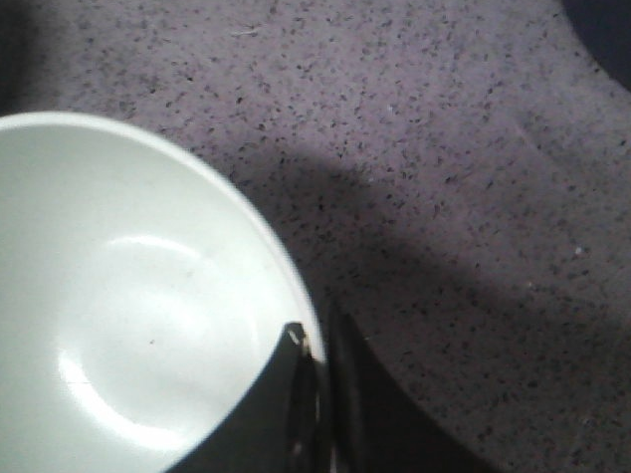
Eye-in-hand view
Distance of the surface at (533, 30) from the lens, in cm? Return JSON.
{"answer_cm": 19.4}
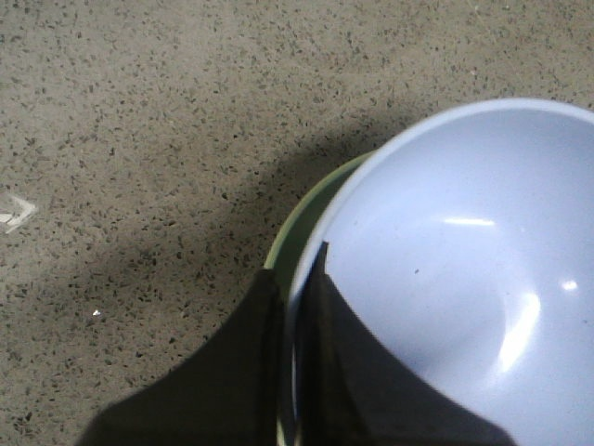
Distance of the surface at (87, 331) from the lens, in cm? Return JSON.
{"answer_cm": 18.5}
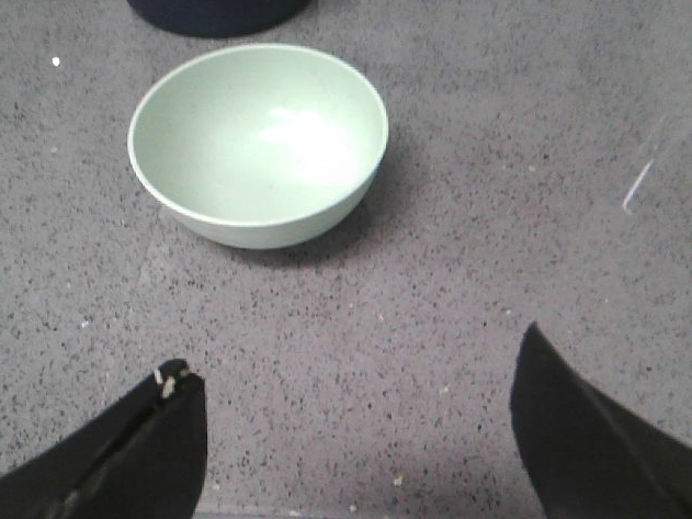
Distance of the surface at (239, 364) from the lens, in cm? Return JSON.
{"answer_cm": 26.8}
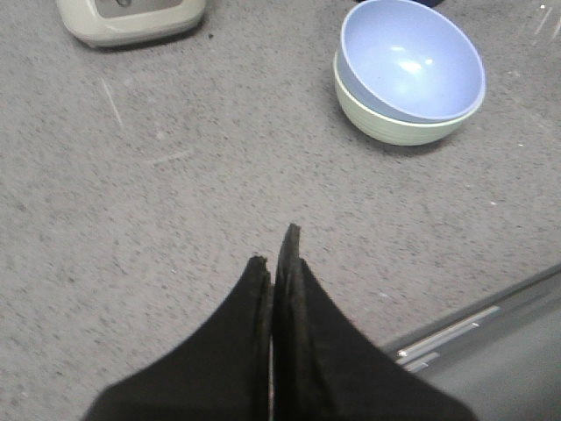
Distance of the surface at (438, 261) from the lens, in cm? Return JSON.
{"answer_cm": 33.9}
